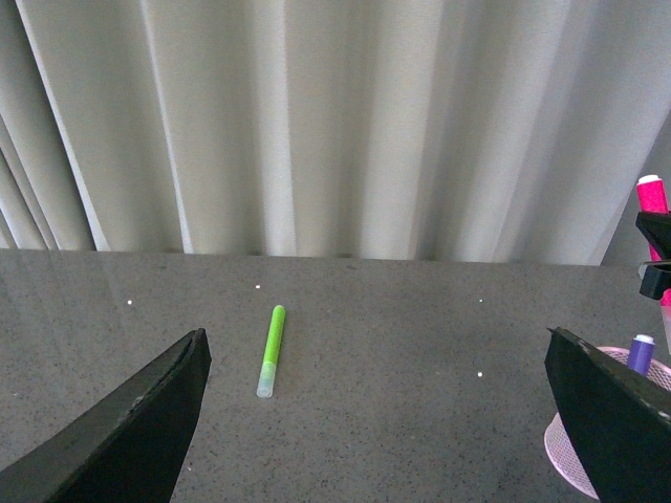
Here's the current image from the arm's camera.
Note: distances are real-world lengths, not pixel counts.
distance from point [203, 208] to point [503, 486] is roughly 509mm
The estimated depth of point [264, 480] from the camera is 356mm.
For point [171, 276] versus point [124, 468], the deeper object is point [171, 276].
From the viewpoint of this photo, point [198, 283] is 598mm away.
